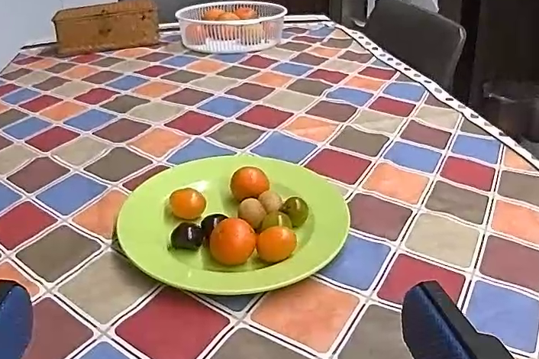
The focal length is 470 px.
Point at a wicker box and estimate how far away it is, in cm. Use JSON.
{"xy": [105, 25], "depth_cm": 106.9}
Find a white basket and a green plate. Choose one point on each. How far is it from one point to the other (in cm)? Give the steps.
White basket: at (258, 32), depth: about 100.7 cm
Green plate: at (143, 225), depth: about 44.2 cm
Offset across the image: about 37.1 cm
Depth offset = 100.7 - 44.2 = 56.5 cm
Straight-line distance = sqrt(offset across the image^2 + depth offset^2) = sqrt(37.1^2 + 56.5^2) = 67.6 cm
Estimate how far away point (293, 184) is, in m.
0.494
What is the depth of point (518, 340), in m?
0.293
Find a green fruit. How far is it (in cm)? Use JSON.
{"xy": [296, 208], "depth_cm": 43.4}
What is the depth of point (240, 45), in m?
1.027
